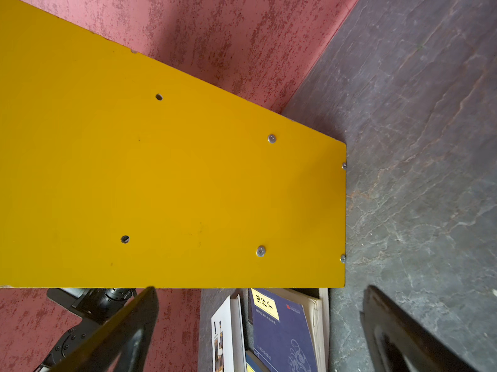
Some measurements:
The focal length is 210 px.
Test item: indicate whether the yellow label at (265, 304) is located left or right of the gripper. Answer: right
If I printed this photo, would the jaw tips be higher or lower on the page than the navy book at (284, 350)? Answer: Higher
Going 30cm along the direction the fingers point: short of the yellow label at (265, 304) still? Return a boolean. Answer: False
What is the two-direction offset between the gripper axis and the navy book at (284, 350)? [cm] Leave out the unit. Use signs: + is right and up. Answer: (4.5, -28.0)
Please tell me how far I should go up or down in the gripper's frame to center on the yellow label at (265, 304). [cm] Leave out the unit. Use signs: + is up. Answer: -26.1
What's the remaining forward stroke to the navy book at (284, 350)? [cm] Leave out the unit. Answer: 11.7
